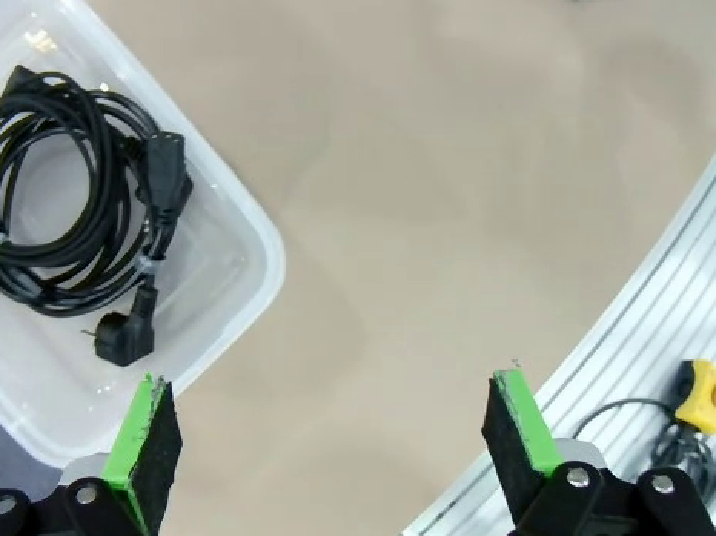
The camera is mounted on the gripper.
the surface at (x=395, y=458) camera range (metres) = 0.448
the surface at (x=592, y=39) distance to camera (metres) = 0.465
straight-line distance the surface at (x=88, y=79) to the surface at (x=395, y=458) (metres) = 0.399
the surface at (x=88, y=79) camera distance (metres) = 0.390
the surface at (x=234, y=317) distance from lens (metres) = 0.317
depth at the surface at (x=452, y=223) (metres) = 0.448
